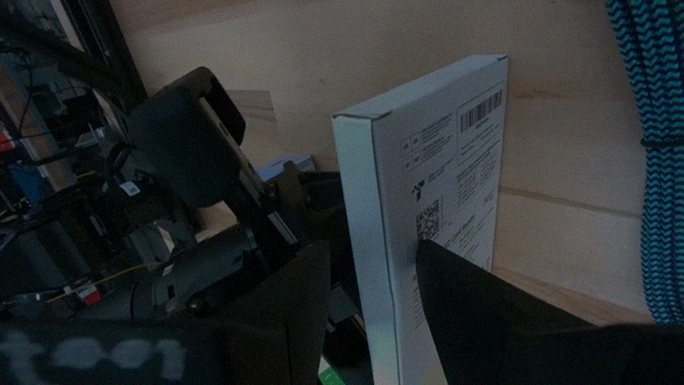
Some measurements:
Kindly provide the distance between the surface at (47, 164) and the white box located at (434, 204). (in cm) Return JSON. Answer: {"result_cm": 171.5}
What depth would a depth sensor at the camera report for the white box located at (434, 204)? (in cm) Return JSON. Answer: {"result_cm": 10.8}
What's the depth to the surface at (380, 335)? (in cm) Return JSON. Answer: {"result_cm": 11.5}
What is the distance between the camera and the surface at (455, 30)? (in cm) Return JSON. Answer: {"result_cm": 13.8}
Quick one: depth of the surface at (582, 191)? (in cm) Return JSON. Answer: {"result_cm": 13.5}
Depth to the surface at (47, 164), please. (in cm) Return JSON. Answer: {"result_cm": 133.8}
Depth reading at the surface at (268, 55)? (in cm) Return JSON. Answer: {"result_cm": 21.4}
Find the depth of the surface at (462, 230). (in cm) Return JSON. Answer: {"result_cm": 13.1}
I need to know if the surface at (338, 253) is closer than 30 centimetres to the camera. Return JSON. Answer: {"result": true}
